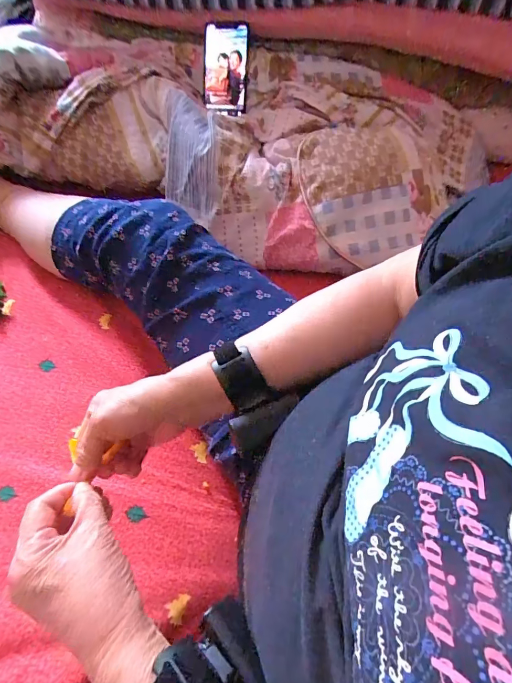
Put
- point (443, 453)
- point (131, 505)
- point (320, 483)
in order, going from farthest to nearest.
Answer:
1. point (131, 505)
2. point (320, 483)
3. point (443, 453)

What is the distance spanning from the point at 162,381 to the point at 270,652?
20.6 cm

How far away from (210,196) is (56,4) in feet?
1.364

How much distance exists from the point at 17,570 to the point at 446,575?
257 mm

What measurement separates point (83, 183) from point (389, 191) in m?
0.482

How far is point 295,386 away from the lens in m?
0.327

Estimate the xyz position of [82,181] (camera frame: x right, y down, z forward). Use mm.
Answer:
(-287, -263, 612)

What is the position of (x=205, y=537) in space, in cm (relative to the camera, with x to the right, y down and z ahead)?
(-5.7, 22.1, 41.8)

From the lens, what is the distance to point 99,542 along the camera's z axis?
268 mm

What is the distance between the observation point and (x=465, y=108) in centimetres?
58.8

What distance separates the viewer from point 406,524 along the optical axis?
15.6 centimetres

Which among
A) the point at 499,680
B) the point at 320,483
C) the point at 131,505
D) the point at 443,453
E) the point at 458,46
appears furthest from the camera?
the point at 458,46

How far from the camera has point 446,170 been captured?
1.860 ft

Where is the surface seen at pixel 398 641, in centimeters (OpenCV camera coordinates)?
(5.4, 11.3, 14.0)

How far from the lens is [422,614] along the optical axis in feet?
0.442

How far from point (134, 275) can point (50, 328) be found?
0.177 metres

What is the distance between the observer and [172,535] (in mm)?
415

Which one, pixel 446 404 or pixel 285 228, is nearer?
pixel 446 404

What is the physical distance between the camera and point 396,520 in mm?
162

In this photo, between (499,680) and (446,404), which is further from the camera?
(446,404)

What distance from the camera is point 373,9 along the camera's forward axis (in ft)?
1.555

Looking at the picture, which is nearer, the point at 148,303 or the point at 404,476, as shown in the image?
the point at 404,476

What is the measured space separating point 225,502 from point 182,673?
0.705 ft
